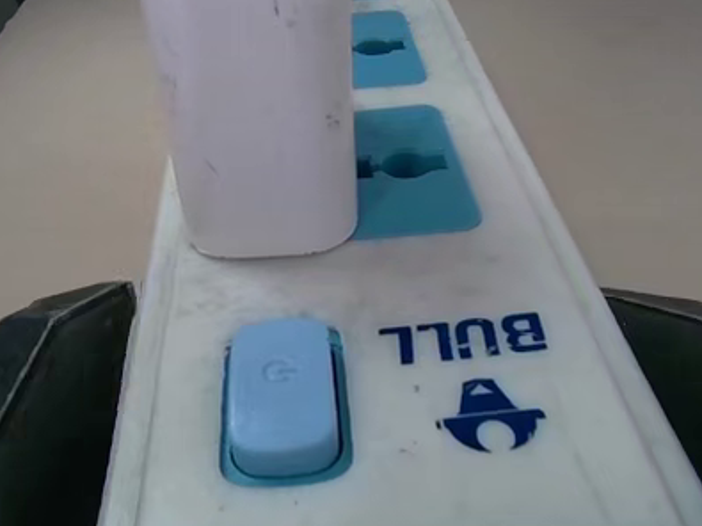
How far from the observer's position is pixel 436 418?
6.9 cm

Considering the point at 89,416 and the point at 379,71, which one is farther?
the point at 379,71

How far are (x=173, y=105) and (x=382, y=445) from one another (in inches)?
1.61

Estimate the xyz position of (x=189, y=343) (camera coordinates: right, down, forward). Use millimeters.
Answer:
(-18, 9, 75)

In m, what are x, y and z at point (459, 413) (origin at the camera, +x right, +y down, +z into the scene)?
(0.010, 0.015, 0.070)

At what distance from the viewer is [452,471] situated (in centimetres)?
6.6

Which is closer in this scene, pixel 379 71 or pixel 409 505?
pixel 409 505

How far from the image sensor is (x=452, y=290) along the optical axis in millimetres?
80

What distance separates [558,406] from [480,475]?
1.1 cm

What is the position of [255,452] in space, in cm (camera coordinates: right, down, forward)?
(-0.9, 1.7, 6.5)

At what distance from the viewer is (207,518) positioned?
6.2cm

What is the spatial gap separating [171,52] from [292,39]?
0.01 metres

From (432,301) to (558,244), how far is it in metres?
0.02

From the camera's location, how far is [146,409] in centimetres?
7.0

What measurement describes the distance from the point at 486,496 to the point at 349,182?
0.04 metres

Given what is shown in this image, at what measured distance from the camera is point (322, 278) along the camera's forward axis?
82mm

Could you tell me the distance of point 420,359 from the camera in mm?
74

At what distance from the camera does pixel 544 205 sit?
91mm

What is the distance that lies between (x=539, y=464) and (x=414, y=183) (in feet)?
0.14

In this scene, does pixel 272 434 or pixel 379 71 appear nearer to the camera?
pixel 272 434

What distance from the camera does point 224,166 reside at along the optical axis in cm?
7.6
